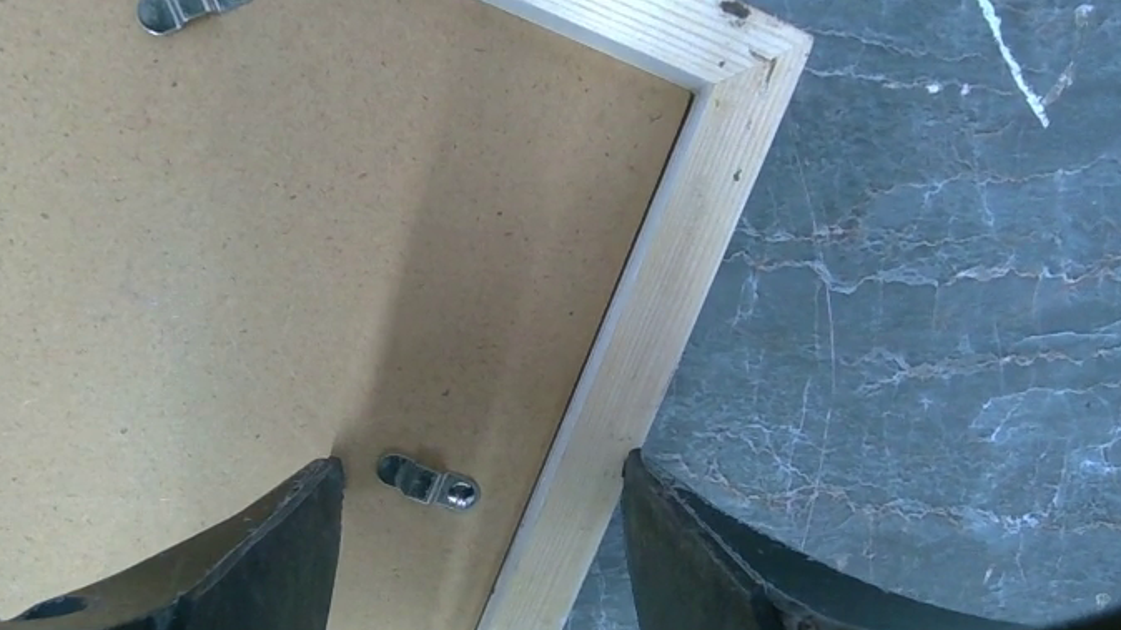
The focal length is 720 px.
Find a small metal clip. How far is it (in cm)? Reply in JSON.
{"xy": [446, 489], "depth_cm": 15.4}
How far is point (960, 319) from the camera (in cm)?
16.6
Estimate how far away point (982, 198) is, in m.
0.160
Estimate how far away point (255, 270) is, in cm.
14.3
